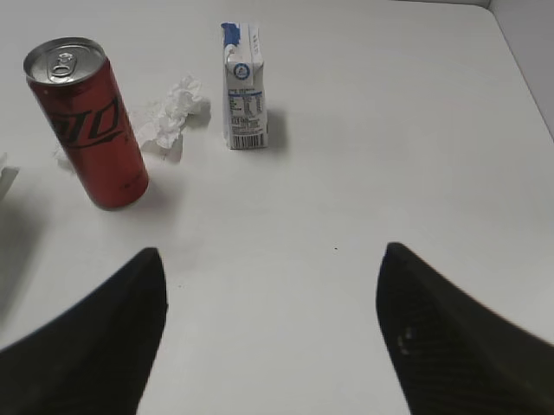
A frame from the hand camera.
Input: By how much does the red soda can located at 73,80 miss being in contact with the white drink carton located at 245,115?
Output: 0.082 m
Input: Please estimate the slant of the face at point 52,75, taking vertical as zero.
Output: 84 degrees
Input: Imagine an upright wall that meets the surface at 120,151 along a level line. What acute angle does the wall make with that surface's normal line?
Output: 88 degrees
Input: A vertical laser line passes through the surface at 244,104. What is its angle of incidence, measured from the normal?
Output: 89 degrees
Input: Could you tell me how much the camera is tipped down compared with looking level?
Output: 54 degrees
